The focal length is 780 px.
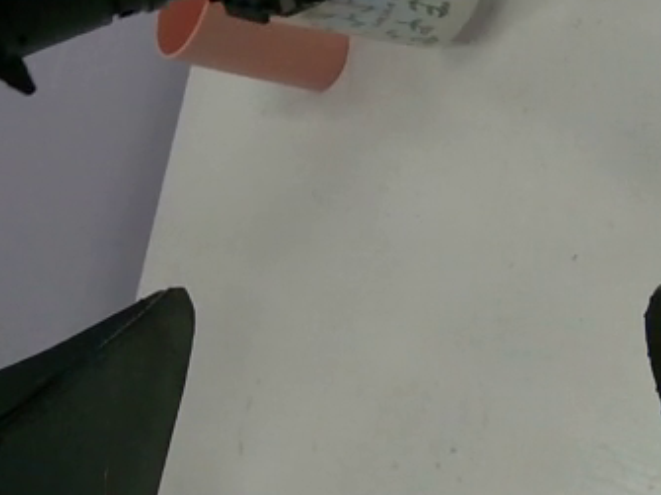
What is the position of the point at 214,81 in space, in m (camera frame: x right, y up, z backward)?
(-0.116, 0.168, -0.792)

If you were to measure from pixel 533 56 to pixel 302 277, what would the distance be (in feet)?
0.82

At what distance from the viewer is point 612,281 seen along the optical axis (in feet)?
1.25

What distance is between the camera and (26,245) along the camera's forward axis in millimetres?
815

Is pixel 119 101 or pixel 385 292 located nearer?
pixel 385 292

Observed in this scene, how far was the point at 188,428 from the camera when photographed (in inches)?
27.86

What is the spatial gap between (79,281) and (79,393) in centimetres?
77.9

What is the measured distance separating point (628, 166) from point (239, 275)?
1.255 feet

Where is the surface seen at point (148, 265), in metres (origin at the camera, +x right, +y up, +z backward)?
(-0.186, -0.017, -0.838)

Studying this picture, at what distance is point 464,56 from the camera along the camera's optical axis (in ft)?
1.62

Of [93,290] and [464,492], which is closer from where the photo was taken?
[464,492]

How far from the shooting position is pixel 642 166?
0.38 m

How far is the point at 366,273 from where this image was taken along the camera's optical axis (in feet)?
1.78

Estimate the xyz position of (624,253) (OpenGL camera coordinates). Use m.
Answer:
(0.148, -0.003, -0.378)

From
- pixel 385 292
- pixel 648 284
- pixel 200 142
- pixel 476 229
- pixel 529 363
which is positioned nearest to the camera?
pixel 648 284

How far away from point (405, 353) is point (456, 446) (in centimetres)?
7.1

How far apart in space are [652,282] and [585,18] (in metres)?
0.16

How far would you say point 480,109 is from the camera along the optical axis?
477 millimetres

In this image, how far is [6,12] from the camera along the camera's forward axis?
1.031 ft

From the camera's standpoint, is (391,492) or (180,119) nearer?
(391,492)

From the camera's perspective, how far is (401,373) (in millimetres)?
497

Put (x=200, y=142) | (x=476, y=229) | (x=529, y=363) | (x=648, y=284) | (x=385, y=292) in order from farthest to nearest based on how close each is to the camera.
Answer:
(x=200, y=142) > (x=385, y=292) > (x=476, y=229) > (x=529, y=363) > (x=648, y=284)

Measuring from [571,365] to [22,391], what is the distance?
0.34m
